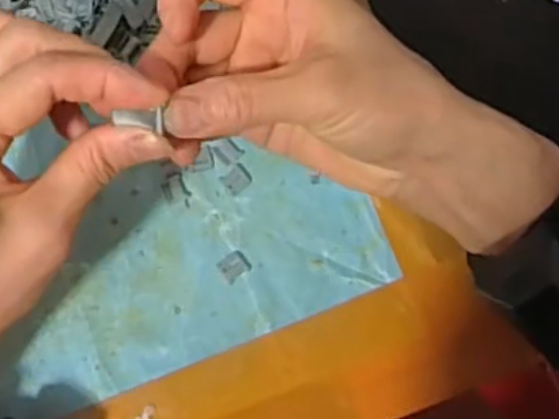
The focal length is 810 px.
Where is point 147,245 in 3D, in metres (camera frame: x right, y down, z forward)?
(-0.063, 0.017, 0.382)

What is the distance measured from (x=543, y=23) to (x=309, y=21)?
187 millimetres

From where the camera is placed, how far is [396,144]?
0.315 metres

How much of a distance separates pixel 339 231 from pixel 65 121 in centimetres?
14.9

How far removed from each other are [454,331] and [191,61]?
0.183m

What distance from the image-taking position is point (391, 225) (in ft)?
1.316

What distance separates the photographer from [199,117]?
0.292 m

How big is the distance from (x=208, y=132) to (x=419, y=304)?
0.154 m

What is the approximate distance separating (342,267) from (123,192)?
112 millimetres

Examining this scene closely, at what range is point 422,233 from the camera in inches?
15.77

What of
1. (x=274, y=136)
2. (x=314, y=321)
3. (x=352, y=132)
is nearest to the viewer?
(x=352, y=132)

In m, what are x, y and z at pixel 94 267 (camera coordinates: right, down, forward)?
(-0.087, 0.027, 0.376)

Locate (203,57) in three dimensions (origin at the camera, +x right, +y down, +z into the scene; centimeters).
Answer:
(-3.1, -6.1, 32.3)

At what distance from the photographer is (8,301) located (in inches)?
10.87

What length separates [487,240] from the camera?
350 millimetres

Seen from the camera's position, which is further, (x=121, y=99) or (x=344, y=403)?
(x=344, y=403)

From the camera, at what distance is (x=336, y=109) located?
0.984ft

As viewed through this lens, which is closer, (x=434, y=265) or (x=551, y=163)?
(x=551, y=163)

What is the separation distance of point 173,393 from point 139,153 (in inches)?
5.15

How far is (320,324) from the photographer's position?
38.4cm

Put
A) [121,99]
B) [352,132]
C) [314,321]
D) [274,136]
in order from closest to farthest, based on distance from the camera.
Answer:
1. [121,99]
2. [352,132]
3. [274,136]
4. [314,321]

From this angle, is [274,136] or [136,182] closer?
[274,136]

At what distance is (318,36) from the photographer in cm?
30.9
